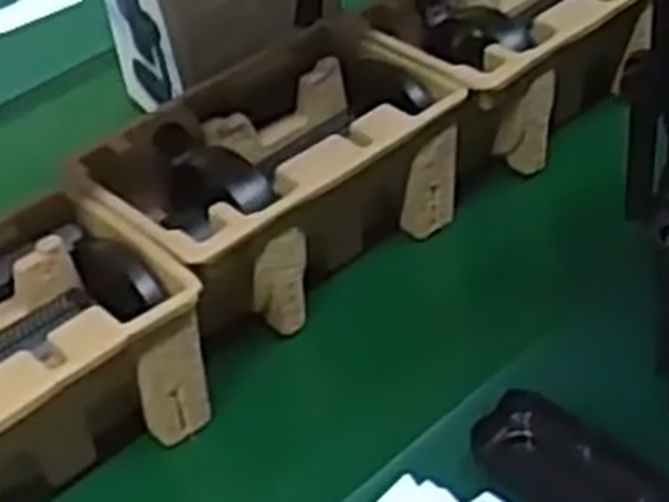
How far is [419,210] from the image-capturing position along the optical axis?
788 mm

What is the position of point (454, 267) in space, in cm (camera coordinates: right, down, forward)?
(8.2, 1.1, 78.8)

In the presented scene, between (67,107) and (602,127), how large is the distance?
0.428 m

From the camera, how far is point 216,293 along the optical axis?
29.37 inches

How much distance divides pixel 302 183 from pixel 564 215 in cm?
22.3

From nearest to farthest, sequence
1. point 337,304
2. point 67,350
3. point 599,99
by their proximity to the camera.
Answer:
point 67,350, point 337,304, point 599,99

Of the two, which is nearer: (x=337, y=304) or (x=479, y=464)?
(x=479, y=464)

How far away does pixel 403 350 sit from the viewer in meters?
0.736

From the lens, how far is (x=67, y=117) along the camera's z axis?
964mm

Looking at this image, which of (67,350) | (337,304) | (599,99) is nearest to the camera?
(67,350)

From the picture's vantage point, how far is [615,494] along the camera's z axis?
0.597 m

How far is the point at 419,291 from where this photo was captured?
0.773 meters

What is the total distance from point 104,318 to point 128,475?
0.102 meters

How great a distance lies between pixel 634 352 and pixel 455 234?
6.72 inches

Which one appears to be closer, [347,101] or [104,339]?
[104,339]

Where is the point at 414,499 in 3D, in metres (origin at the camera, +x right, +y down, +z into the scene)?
(0.038, 0.118, 0.547)

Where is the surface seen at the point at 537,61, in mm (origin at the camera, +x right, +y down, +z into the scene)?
(132, -123, 757)

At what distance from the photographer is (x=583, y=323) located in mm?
723

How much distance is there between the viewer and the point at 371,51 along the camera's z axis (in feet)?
2.616

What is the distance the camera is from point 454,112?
0.748 m

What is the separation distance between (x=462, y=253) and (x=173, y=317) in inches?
9.60

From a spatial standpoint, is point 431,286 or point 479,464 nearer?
point 479,464

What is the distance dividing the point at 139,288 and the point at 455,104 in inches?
9.21
